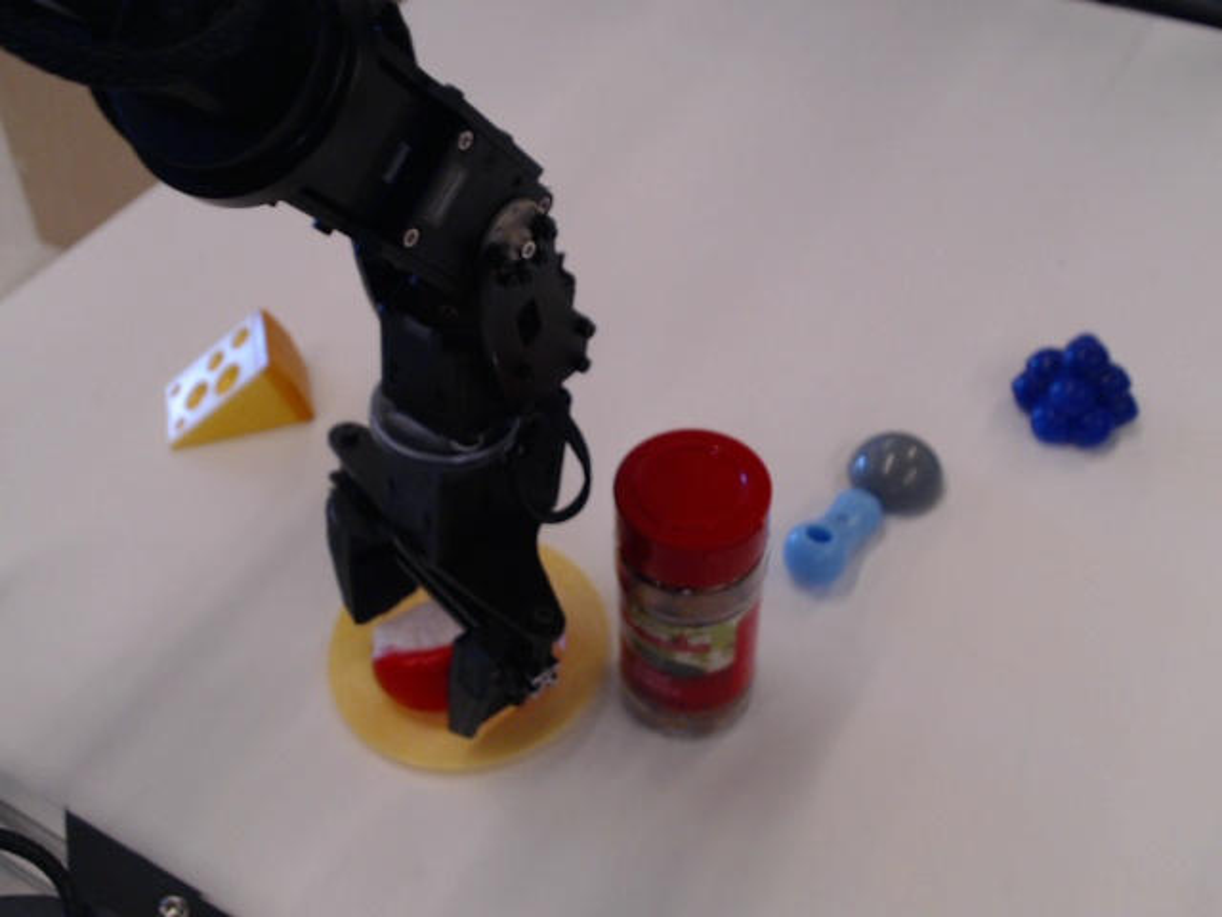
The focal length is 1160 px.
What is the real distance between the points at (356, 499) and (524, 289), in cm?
12.4
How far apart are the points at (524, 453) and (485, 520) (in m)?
0.023
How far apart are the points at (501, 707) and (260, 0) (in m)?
0.247
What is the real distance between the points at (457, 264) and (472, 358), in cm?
3.7
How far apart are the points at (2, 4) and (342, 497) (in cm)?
21.5
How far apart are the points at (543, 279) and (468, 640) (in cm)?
11.3
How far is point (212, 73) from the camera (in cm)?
17.1
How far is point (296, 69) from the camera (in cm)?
17.8
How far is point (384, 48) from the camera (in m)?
0.205
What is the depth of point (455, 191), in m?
0.231
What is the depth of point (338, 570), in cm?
37.7
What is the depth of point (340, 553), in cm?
36.8
